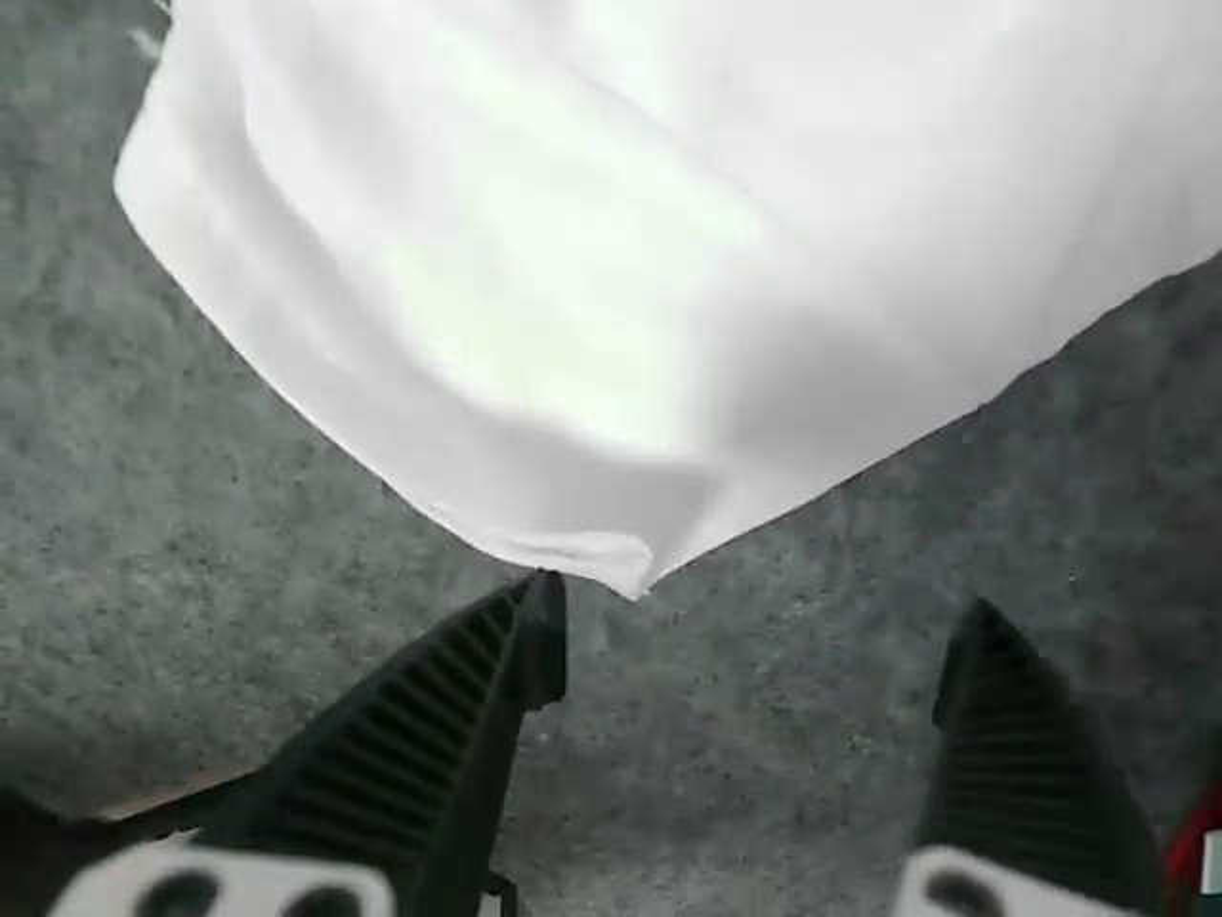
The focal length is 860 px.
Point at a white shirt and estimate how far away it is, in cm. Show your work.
Location: (611, 289)
Endpoints: (191, 299), (1129, 299)
Size in the image = 1129 - 191 = 938 px
True size: about 16.7 cm
Distance = focal length * true size / size in the image = 860 * 16.7 / 938 = 15.3 cm
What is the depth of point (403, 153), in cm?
14.3
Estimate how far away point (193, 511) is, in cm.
17.7
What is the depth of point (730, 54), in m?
0.135
